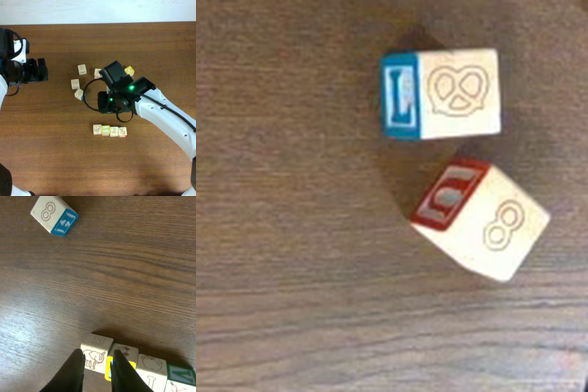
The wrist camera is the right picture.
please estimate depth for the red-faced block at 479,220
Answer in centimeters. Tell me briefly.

Looks like 29 centimeters.

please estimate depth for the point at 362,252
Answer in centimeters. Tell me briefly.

Looks like 31 centimeters.

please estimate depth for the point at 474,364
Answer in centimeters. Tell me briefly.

Looks like 33 centimeters.

